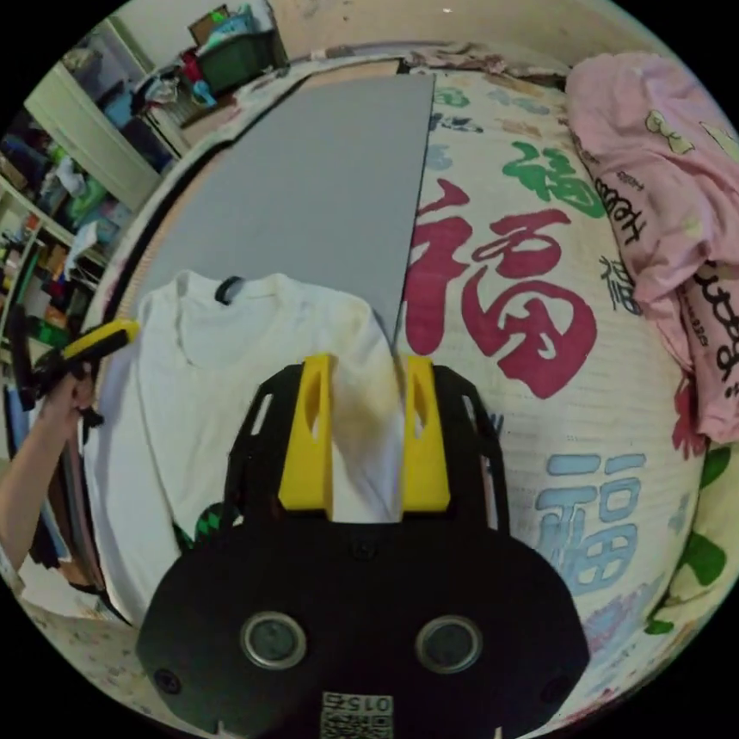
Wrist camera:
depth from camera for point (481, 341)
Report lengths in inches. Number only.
11.2

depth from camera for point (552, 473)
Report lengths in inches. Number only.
9.2

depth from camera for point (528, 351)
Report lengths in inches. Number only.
10.6

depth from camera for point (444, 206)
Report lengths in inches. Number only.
13.3

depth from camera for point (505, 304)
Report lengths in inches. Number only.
11.3

